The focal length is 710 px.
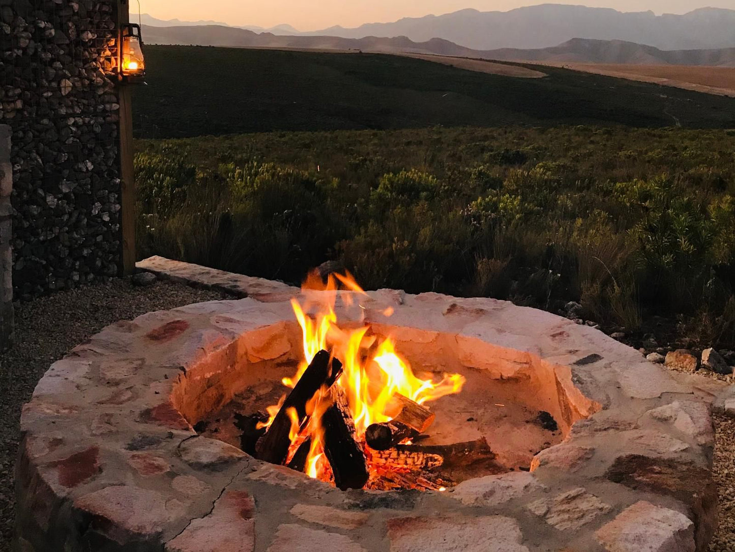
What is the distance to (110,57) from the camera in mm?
5820

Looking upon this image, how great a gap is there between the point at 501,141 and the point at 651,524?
20275 mm

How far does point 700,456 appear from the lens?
253 centimetres

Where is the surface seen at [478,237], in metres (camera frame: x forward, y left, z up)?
(7.43, -1.16, 0.41)

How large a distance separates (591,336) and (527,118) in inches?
1263

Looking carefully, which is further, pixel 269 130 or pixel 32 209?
pixel 269 130

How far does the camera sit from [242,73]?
141 ft

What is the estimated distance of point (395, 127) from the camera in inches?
1222

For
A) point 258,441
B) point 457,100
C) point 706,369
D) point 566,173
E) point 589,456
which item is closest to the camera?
point 589,456

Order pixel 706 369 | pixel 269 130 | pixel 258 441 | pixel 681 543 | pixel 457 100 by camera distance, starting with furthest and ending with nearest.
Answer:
pixel 457 100 → pixel 269 130 → pixel 706 369 → pixel 258 441 → pixel 681 543

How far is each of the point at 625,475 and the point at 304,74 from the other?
146 ft

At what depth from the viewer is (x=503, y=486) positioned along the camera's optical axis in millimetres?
2367

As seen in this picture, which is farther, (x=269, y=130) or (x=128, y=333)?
(x=269, y=130)

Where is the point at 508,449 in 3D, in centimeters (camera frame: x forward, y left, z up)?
(327, -65, -80)

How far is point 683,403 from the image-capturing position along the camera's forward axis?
2914 millimetres

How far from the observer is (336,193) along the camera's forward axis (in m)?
10.5

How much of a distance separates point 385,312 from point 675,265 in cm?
350

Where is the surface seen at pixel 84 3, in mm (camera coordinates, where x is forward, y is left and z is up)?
(5566, 2217, 2135)

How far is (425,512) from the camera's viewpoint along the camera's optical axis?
7.32ft

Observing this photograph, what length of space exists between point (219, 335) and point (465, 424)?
1283 mm

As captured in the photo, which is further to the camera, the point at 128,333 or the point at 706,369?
the point at 706,369

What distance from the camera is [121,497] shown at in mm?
2176

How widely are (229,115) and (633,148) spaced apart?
60.2 feet
